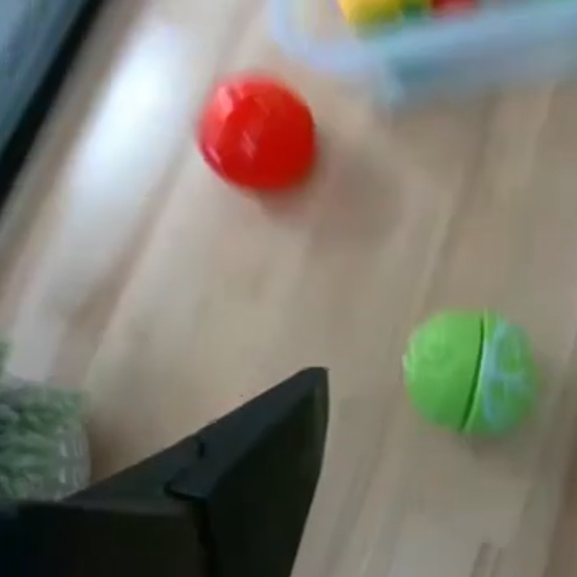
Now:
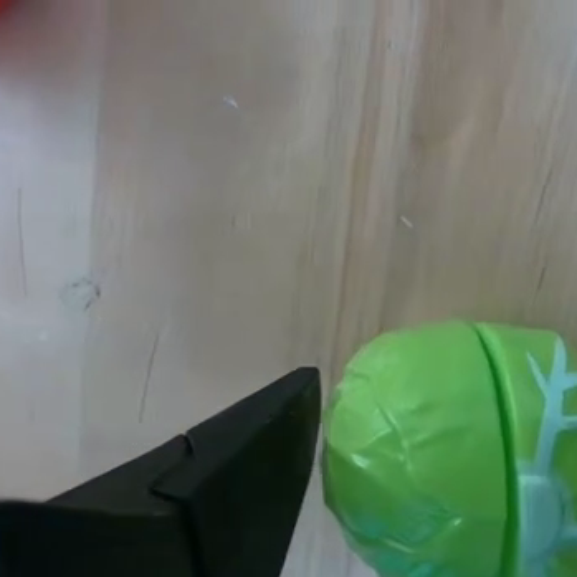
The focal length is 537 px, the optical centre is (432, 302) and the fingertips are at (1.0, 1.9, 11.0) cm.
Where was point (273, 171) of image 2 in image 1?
[379, 261]
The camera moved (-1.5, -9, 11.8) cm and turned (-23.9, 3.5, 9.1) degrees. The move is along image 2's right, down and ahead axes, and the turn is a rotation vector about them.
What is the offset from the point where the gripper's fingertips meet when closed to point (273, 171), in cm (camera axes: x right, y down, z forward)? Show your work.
In image 1: (379, 261)
Lens distortion: small
Without the rotation = (379, 261) rotated by (23.9, -3.5, -9.1) degrees = (310, 27)
Parallax in y = 27 - 171 = -144 px
Pixels from centre = 27 - 302 = -275 px
Depth = (focal length * move down - pixels from centre * move ahead) / parallax = (537 * (-9) - (-275) * 11.8) / (-144) = (-4833 - (-3245)) / (-144) = -1588 / (-144) = 11.0 cm
Right of the camera = (x - centre x) * depth / focal length = (273 - 432) * 11.0 / 537 = -3.3 cm
Down from the camera = (y - centre y) * depth / focal length = (171 - 302) * 11.0 / 537 = -2.7 cm
Offset = (right, down, depth) - fingertips = (-3.3, -2.7, 11.0) - (1.0, 1.9, 11.0) = (-4.3, -4.6, 0.0) cm
Between the fingers? no
